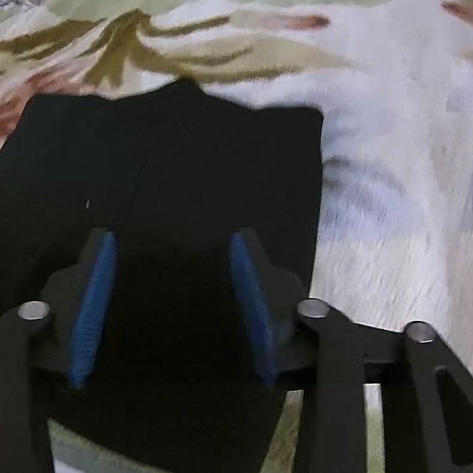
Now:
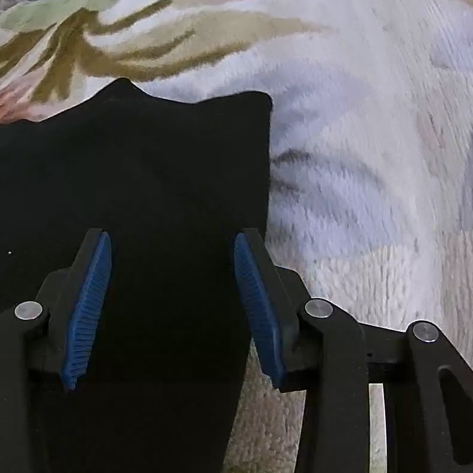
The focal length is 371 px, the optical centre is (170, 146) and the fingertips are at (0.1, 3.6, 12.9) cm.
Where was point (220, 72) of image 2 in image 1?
[275, 87]
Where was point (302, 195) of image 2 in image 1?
[344, 190]
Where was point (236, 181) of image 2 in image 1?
[287, 178]
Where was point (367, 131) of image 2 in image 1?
[395, 150]
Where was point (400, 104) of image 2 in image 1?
[420, 134]
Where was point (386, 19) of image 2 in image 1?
[414, 68]
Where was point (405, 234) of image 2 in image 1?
[422, 228]
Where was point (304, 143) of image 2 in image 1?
[346, 152]
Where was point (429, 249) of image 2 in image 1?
[438, 242]
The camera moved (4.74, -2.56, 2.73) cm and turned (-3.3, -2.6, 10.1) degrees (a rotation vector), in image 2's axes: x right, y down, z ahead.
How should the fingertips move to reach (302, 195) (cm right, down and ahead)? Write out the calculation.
Match in image 1: (344, 190)
Lens distortion: too large to triangulate
Depth by eye ≈ 15.4 cm
Right of the camera ≈ 5.8 cm
Down from the camera ≈ 2.1 cm
From the fingertips = (right, down, depth) − fingertips = (5.8, 2.1, 15.4) − (0.1, 3.6, 12.9) = (5.7, -1.5, 2.5) cm
Between the fingers? no
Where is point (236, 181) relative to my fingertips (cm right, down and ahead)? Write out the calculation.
Match in image 1: (287, 178)
Lens distortion: too large to triangulate
Depth by eye ≈ 15.4 cm
Right of the camera = (x − centre x) × depth / focal length = (236 − 170) × 15.4 / 371 = 2.7 cm
Down from the camera = (y − centre y) × depth / focal length = (181 − 146) × 15.4 / 371 = 1.5 cm
From the fingertips = (right, down, depth) − fingertips = (2.7, 1.5, 15.4) − (0.1, 3.6, 12.9) = (2.6, -2.1, 2.5) cm
Between the fingers? no
